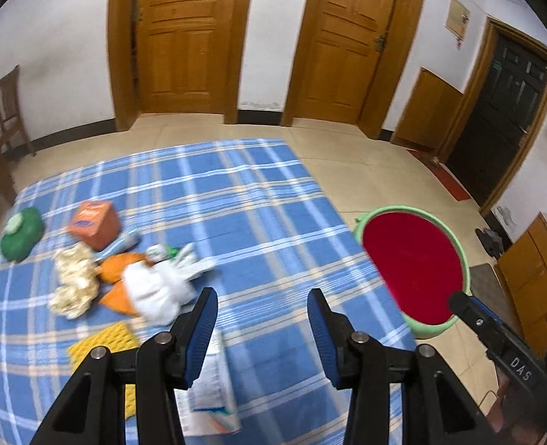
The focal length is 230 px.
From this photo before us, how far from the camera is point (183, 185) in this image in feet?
1.012

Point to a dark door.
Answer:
(502,120)

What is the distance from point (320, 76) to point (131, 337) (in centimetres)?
213.1

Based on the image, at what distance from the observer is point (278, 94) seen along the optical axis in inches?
61.97

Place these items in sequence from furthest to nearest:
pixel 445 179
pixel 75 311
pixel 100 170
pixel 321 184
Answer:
pixel 445 179 > pixel 321 184 > pixel 100 170 > pixel 75 311

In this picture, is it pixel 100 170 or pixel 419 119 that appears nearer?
pixel 100 170

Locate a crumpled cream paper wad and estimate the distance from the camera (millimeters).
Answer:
[74, 282], 150 millimeters

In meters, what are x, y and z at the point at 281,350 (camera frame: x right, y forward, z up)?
(0.008, 0.184, -0.113)

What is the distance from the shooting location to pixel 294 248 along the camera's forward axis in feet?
0.867

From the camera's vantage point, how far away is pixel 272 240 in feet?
0.876

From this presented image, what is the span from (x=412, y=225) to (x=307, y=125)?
5.594ft

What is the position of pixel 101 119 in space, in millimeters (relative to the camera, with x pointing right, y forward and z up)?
(-1360, 1340, 851)

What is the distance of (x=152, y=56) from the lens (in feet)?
4.354

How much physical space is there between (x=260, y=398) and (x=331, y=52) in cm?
216.3

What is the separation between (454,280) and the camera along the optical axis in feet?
1.073

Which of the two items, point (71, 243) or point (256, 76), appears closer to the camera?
point (71, 243)

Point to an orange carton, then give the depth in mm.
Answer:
(94, 223), 189 mm

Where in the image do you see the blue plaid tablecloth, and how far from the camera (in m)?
[252,217], 0.286 m

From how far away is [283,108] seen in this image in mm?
1680

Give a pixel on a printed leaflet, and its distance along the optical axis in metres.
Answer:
[210, 399], 0.130 metres

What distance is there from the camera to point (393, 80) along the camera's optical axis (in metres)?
1.550

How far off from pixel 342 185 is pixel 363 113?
1207mm

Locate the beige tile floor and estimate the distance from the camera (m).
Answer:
(366, 172), 1.528 m
